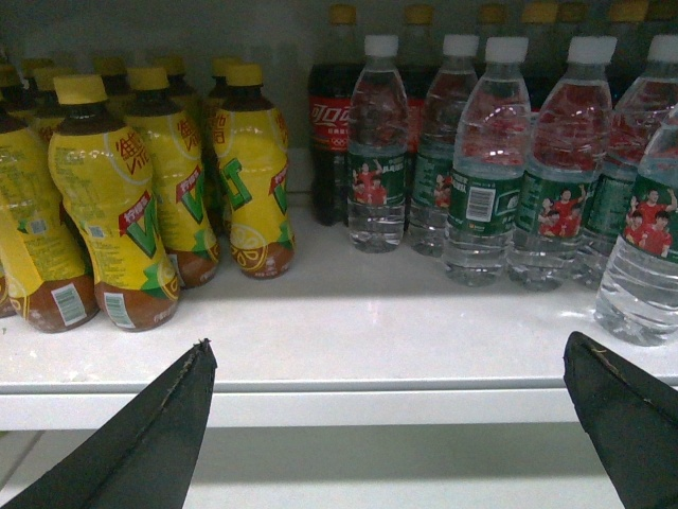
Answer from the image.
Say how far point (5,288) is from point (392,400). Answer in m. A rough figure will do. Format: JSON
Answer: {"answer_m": 0.35}
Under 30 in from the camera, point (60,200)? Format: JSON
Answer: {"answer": true}
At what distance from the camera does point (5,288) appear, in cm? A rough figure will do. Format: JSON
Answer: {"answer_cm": 37}
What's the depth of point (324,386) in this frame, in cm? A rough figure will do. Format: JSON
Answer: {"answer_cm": 32}
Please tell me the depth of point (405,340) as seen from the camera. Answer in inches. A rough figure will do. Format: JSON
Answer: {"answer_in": 14}
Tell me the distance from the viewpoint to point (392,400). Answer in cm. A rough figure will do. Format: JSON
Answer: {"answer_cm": 32}
